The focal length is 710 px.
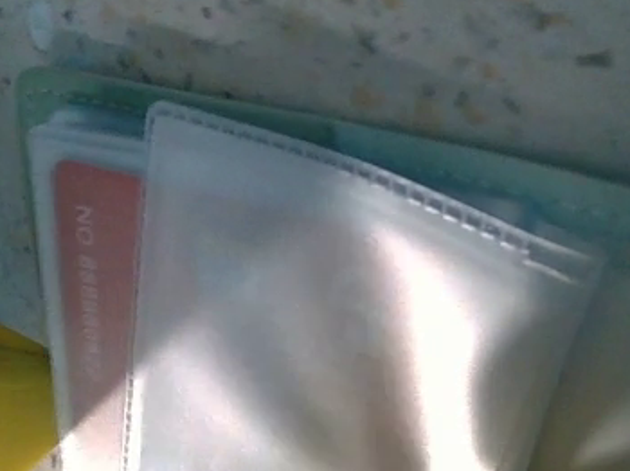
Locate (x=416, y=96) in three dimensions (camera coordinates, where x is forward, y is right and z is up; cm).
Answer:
(8.1, 1.1, 1.5)

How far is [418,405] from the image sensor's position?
82 millimetres

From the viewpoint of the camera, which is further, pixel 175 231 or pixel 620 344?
pixel 175 231

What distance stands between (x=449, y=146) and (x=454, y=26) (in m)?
0.013

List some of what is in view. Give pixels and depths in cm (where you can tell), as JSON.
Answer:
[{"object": "raised clear sleeve", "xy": [335, 373]}, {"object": "red card", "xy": [92, 274], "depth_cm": 10.9}]

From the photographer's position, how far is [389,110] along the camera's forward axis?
0.274 feet

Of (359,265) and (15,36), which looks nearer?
(359,265)

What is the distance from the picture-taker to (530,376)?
75 millimetres

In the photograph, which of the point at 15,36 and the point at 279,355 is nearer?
the point at 279,355

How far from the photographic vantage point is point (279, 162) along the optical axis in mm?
85

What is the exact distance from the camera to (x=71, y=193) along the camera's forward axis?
0.351ft

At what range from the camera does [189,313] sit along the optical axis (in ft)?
0.324

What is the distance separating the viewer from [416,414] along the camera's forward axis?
8.3 cm

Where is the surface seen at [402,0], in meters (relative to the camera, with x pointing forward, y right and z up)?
(0.080, 0.009, 0.025)

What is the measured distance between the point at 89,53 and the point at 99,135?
19 mm

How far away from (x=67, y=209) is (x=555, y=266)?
73 millimetres

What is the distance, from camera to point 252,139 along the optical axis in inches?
3.50
